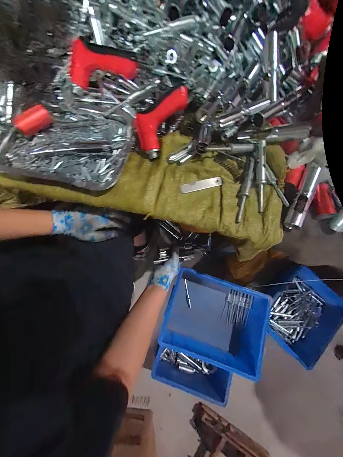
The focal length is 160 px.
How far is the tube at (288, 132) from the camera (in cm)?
31.9
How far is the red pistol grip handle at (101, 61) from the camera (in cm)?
31.9
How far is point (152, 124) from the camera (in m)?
0.295
